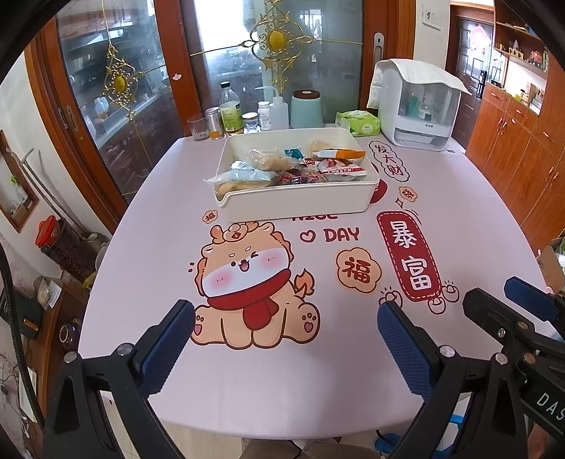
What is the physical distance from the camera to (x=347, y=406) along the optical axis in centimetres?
22.6

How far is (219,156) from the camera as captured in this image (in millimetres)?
646

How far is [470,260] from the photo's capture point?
35.2cm

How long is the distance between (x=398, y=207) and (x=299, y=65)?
1.906ft

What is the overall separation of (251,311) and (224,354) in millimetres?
82

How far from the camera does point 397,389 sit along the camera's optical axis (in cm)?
23.0

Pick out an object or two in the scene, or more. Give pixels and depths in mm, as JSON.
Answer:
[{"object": "teal canister", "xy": [307, 109], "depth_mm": 643}, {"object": "green tissue pack", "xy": [358, 124], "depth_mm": 647}, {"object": "white covered appliance", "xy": [417, 105], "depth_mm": 532}, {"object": "white rectangular bin", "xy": [292, 206], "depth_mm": 423}]

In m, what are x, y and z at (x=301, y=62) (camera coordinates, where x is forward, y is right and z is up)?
(0.619, 0.065, 0.578)

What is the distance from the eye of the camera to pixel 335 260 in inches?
15.10

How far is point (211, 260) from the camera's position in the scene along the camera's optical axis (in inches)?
15.71

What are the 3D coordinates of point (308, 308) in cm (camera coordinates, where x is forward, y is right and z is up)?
(32.9, 4.1, -12.1)

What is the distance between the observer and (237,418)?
222mm

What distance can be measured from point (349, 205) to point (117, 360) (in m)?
0.432

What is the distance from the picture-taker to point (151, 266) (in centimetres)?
39.8

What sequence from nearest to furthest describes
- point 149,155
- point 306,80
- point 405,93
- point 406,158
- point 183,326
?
point 183,326, point 405,93, point 406,158, point 306,80, point 149,155

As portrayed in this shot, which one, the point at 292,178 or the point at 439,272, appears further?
the point at 292,178

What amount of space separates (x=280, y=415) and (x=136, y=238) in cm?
47.1

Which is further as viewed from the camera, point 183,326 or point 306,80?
point 306,80
